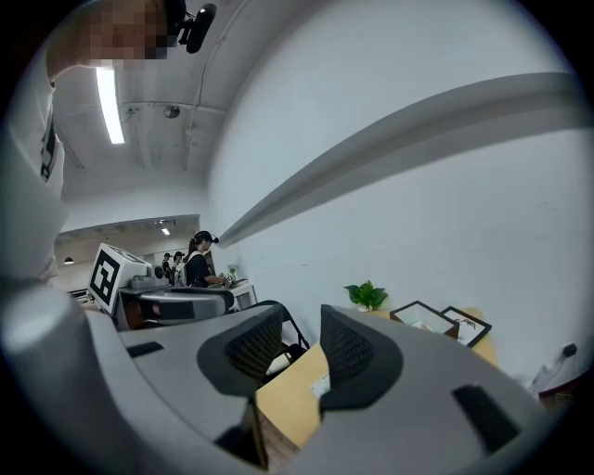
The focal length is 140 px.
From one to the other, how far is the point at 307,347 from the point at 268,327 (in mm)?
1088

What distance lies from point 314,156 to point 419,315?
77.6 centimetres

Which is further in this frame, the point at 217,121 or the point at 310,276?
the point at 217,121

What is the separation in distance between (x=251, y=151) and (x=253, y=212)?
52.8cm

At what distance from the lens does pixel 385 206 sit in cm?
54.7

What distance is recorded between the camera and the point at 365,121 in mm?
397

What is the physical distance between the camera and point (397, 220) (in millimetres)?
519

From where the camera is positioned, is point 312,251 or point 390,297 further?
point 312,251

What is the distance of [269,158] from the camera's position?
84.1cm

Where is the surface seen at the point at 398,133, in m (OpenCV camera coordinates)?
(0.405, -0.428, 0.430)

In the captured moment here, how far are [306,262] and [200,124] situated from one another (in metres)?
2.52

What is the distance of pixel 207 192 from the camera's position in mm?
2636

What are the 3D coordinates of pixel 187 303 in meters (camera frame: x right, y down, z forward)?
(-0.115, 0.068, 0.112)

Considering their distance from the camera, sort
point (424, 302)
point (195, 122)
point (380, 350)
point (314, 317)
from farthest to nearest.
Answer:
point (195, 122) → point (314, 317) → point (424, 302) → point (380, 350)

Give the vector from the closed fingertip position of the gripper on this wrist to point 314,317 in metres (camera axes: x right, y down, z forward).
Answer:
(0.111, 0.552, 0.857)

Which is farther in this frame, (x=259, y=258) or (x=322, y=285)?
(x=259, y=258)

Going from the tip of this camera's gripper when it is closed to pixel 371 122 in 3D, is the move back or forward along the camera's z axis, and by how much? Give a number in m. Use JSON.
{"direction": "forward", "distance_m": 0.275}

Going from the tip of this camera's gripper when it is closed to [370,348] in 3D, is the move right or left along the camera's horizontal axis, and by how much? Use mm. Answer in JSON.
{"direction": "right", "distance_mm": 41}

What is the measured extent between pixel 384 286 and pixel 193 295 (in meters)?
0.71

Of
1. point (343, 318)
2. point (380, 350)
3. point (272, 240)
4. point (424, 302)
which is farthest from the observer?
point (272, 240)

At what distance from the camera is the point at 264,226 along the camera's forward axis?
1286 mm

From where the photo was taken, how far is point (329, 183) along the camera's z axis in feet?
2.41

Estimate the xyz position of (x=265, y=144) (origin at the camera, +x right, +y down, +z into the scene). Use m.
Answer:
(-0.239, -0.645, 0.860)

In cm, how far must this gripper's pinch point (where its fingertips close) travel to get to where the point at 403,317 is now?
53.2

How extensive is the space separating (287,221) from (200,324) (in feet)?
3.26

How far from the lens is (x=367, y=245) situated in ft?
2.07

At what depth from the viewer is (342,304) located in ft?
2.52
